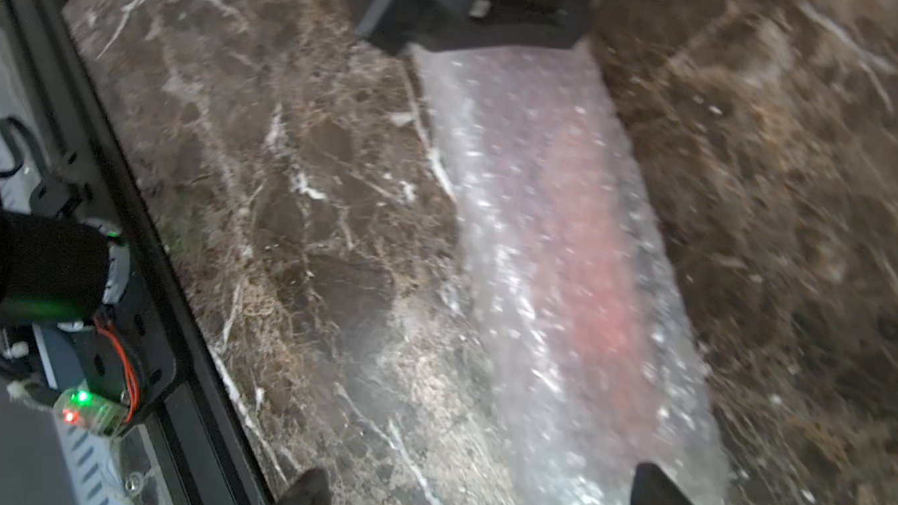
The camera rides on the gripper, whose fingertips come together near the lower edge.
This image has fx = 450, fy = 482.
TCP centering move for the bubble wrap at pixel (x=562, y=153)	right 0.031 m, up 0.037 m
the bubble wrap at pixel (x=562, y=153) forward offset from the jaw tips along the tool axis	0.107 m
